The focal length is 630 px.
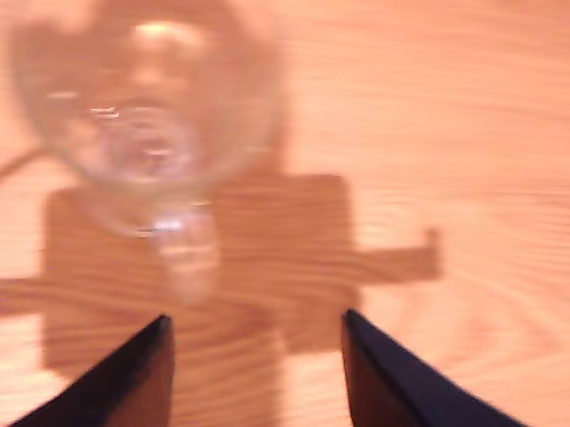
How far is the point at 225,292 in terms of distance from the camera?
0.244 metres

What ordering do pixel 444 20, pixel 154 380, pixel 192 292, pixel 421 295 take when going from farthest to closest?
pixel 444 20 > pixel 421 295 > pixel 192 292 > pixel 154 380

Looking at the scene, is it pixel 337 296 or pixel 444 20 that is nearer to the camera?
pixel 337 296

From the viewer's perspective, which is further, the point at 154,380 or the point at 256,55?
the point at 256,55

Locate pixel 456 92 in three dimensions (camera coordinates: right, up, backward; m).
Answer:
(0.075, 0.053, -0.282)

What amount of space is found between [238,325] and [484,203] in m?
0.117

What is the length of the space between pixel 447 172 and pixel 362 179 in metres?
0.038

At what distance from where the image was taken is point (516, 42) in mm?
293

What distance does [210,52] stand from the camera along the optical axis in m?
0.254

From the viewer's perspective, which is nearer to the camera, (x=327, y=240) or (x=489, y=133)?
(x=327, y=240)

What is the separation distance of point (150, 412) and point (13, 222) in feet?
0.487

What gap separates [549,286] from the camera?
275 millimetres

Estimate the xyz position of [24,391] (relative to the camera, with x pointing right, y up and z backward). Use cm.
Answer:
(-9.3, -6.4, -22.2)

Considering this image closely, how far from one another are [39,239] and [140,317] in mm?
48

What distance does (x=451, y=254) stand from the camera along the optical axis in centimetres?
26.8

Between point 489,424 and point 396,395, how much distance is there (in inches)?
0.57

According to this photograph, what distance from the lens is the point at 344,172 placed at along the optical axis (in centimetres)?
26.4

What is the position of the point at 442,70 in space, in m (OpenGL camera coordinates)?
(0.069, 0.063, -0.282)

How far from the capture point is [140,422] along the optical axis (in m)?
0.104

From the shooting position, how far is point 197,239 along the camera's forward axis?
0.246 m

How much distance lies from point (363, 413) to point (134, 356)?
0.042 meters

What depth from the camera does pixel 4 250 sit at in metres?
0.229

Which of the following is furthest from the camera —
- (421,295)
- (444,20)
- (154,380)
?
(444,20)
